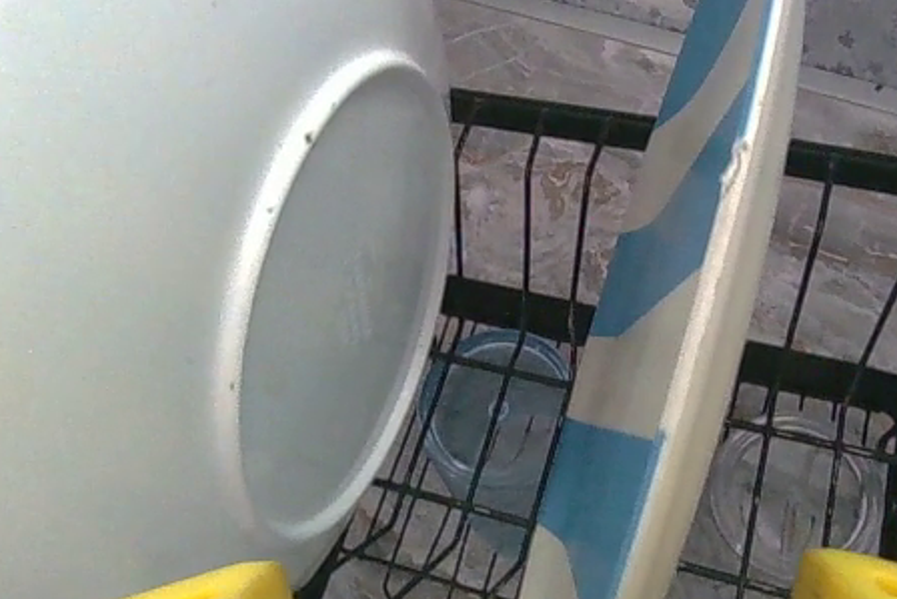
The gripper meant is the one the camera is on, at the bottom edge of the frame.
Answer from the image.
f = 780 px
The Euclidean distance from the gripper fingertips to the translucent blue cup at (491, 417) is 0.206 meters.
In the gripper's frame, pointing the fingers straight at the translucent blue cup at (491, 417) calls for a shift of 0.016 meters to the left and 0.097 meters down.
